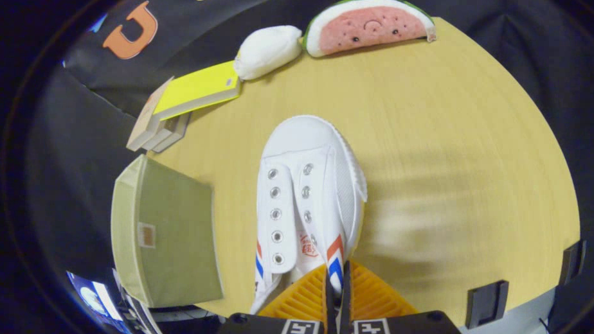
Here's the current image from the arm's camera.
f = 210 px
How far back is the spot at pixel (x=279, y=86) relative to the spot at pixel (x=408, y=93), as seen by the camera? 16cm
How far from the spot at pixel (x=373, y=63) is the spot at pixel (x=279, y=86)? 21cm
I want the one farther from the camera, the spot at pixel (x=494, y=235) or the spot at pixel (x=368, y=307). The spot at pixel (x=494, y=235)
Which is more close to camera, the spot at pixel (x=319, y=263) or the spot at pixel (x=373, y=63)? The spot at pixel (x=319, y=263)
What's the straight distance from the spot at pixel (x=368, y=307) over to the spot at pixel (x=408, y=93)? 34cm
